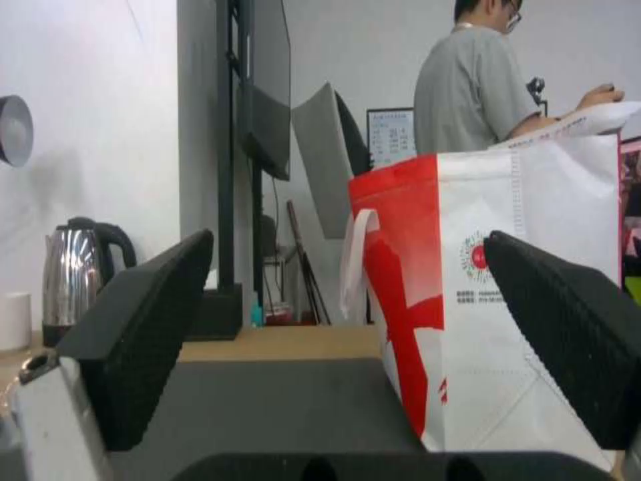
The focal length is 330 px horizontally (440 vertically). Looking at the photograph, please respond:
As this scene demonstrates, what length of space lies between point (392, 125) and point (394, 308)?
249.4 cm

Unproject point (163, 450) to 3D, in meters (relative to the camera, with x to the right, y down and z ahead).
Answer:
(-0.211, 0.203, 0.413)

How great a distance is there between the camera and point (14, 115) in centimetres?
70.3

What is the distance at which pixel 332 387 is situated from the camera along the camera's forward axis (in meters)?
0.575

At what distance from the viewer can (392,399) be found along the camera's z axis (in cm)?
53.8

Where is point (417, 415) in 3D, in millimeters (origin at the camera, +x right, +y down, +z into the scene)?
(115, 162, 399)

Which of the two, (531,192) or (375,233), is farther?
(375,233)

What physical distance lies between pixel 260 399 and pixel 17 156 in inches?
28.99

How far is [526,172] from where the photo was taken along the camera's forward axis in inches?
14.13

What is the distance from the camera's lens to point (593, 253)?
341 mm

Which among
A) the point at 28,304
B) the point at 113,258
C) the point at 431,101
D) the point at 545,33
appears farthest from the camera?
the point at 545,33

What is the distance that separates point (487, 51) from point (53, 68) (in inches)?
49.96

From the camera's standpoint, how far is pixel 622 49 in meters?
2.718

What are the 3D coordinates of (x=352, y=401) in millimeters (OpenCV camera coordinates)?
(45, 199, 535)

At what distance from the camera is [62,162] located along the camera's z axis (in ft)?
2.898

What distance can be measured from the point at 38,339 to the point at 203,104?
669 millimetres

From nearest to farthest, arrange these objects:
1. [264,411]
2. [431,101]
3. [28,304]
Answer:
[264,411], [28,304], [431,101]

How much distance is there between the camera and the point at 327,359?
698 millimetres

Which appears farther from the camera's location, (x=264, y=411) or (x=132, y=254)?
(x=132, y=254)

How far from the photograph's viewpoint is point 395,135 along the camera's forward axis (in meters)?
2.719

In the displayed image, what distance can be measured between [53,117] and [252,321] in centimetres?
76.5

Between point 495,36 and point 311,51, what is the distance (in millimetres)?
2233

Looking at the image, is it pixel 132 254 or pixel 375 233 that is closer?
pixel 375 233
